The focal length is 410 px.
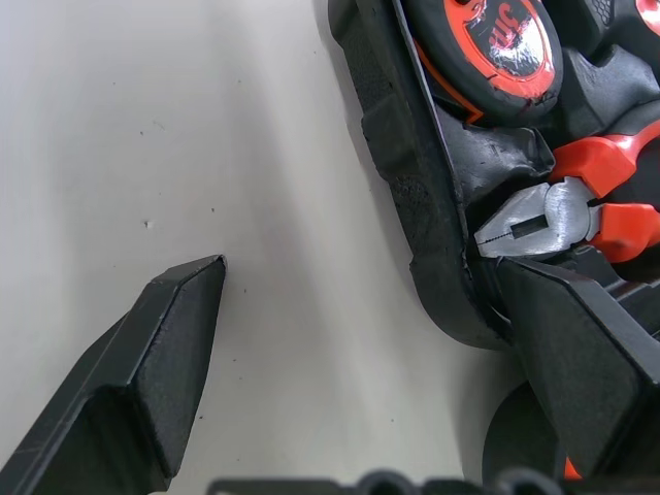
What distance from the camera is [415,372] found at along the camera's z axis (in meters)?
0.117

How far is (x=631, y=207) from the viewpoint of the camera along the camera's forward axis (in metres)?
0.122

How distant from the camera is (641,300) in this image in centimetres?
11.8

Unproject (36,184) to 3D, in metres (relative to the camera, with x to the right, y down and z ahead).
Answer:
(-0.066, -0.015, 0.092)

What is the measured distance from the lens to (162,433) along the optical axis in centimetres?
6.6

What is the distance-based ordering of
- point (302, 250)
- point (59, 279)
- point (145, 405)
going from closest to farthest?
point (145, 405), point (59, 279), point (302, 250)

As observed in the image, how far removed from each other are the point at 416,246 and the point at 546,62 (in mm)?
70

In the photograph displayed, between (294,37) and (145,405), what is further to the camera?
(294,37)

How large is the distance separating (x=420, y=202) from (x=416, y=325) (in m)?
0.037

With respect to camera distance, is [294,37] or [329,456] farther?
[294,37]

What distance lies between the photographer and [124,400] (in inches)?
2.32

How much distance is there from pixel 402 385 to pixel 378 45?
0.092m

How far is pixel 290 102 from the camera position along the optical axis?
0.392ft

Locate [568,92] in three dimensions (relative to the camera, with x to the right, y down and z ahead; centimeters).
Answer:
(7.8, -5.2, 13.3)

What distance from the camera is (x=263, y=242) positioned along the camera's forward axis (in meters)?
0.108

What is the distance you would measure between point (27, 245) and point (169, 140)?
40 mm

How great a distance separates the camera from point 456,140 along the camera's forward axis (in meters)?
0.109

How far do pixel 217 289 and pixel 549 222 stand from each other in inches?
3.62

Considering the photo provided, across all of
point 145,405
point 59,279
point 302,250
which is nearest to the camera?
point 145,405

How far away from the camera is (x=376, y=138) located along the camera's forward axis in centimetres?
11.5

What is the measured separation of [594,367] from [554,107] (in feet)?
0.324

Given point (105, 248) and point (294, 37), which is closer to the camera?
point (105, 248)

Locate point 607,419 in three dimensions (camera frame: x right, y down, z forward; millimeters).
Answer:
(44, 27, 65)
